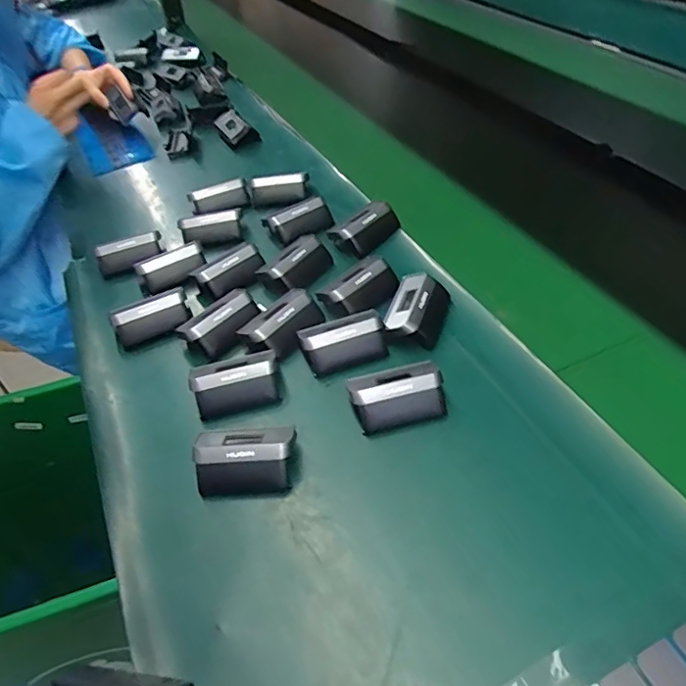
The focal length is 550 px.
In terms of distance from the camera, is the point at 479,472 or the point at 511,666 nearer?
the point at 511,666

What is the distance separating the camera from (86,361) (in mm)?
517

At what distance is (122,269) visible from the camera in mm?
599

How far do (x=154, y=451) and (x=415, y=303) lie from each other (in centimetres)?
25.1

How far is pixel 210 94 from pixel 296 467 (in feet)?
2.509

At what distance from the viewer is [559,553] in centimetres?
35.5

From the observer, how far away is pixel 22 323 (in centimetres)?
90.6

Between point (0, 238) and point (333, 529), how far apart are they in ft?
2.269

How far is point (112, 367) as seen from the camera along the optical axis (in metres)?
0.511

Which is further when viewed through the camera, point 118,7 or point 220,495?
point 118,7

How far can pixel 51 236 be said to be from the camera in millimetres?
797

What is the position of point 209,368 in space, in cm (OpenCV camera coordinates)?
(-11.2, 2.2, 45.9)

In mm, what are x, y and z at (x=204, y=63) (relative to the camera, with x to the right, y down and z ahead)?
(-276, -556, 1085)

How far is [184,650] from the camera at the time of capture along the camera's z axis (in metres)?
0.329

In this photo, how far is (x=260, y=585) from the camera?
34.9cm

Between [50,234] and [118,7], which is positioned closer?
[50,234]

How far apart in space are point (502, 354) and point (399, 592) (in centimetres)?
22.1

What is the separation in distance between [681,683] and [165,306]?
0.474 m

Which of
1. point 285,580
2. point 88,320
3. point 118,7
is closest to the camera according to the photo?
point 285,580

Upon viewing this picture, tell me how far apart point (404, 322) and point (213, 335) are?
17.4 cm

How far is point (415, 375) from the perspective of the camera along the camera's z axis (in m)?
0.426

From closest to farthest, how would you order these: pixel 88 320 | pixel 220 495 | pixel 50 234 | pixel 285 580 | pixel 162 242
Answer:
pixel 285 580, pixel 220 495, pixel 88 320, pixel 162 242, pixel 50 234

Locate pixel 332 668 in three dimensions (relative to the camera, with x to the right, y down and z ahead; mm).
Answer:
(-6, 185, 310)
